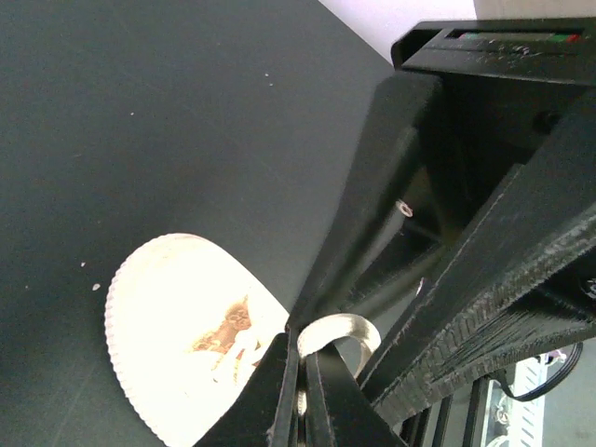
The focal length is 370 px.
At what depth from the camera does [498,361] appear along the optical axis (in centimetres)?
9.3

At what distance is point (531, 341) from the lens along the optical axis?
90 mm

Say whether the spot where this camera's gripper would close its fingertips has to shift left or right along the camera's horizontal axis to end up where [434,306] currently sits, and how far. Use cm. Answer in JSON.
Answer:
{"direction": "right", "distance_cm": 2.6}

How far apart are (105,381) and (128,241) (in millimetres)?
91

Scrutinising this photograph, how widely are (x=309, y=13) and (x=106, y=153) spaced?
371 mm

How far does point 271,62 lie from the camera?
41.7cm

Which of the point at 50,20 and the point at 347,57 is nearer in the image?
the point at 50,20

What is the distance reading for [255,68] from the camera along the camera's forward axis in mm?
399

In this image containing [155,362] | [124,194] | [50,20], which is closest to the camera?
[155,362]

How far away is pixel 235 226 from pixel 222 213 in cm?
1.5

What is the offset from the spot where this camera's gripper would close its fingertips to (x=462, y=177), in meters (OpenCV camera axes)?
(0.050, -0.048, 0.017)

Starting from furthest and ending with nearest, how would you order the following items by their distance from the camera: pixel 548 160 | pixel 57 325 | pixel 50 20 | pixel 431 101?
1. pixel 50 20
2. pixel 57 325
3. pixel 431 101
4. pixel 548 160

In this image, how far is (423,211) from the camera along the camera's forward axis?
120mm

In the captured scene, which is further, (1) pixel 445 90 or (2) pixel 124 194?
(2) pixel 124 194

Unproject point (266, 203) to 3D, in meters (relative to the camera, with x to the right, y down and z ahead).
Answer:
(-0.028, -0.020, 0.324)

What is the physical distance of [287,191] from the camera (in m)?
0.342

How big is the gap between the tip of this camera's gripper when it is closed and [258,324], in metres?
0.123

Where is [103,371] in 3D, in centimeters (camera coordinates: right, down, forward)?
(-11.5, 8.5, 21.4)

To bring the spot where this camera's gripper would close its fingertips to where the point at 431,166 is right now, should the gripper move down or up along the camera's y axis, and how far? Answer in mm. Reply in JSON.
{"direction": "up", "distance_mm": 50}

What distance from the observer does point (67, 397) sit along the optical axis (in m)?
0.201

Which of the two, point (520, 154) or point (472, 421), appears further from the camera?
point (472, 421)

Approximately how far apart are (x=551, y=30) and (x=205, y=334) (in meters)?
0.205

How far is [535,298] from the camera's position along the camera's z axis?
9.5 cm

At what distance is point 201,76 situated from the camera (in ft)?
1.171

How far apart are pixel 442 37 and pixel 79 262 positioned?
237 millimetres

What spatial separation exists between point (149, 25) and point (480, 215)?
39.1 centimetres

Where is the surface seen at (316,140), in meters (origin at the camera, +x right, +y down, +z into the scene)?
(0.019, -0.092, 0.393)
